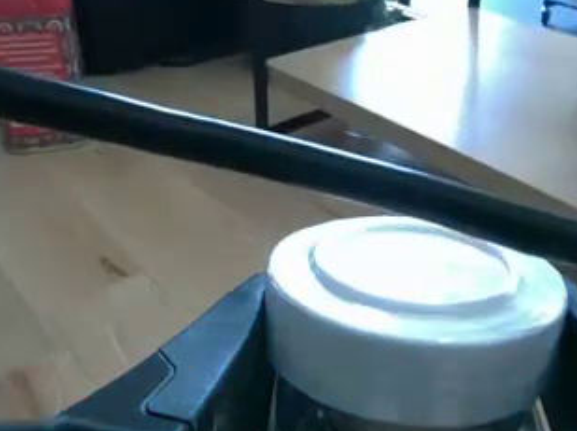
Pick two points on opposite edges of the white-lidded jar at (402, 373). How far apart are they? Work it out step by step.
Physical span: about 3.5 cm
Edge pixels: (276, 372), (543, 375)
Apparent span = sqrt((543 - 276)^2 + (375 - 372)^2) = 267 px
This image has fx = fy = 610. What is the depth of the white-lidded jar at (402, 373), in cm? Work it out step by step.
Distance from the camera = focal length * physical span / apparent span = 610 * 3.5 / 267 = 8.0 cm
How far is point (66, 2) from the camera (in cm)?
30.5
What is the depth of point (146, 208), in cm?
28.9
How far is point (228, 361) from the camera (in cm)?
7.1
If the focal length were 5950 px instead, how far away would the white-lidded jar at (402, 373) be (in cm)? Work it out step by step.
Distance from the camera = focal length * physical span / apparent span = 5950 * 3.5 / 267 = 78.0 cm
